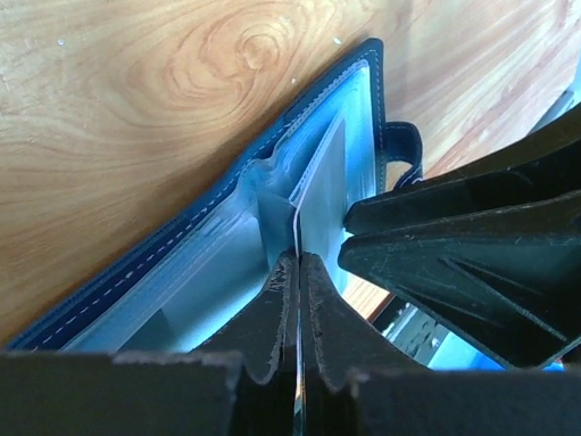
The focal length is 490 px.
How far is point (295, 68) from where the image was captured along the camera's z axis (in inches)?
5.89

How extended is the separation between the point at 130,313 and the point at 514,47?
32.3cm

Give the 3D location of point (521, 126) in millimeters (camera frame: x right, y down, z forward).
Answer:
(208, -82, 432)

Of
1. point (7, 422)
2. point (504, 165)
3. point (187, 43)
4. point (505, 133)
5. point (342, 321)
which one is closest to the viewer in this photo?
point (7, 422)

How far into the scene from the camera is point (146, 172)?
0.388 feet

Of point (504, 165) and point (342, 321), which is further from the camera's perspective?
point (504, 165)

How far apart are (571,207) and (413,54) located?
0.10m

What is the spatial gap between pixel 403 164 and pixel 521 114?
24.2 centimetres

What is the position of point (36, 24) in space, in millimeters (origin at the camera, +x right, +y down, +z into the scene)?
(-45, -35, 87)

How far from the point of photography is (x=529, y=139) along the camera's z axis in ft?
0.57

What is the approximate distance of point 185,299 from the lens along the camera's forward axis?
0.13 m

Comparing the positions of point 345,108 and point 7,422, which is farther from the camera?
point 345,108

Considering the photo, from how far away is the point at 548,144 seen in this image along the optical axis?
16.8cm

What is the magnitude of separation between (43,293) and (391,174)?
0.532 ft

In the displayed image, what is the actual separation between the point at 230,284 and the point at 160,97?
59 mm

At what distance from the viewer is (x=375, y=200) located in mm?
188

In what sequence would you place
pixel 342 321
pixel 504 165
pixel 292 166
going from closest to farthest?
pixel 342 321 → pixel 292 166 → pixel 504 165

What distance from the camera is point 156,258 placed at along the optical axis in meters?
0.12

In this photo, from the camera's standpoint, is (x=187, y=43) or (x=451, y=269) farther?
(x=451, y=269)

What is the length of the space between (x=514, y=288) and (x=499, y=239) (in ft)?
0.08

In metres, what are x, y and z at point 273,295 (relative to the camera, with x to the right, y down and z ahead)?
(-0.004, 0.016, 0.106)

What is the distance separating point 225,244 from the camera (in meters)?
0.14

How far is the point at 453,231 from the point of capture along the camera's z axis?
0.16 meters
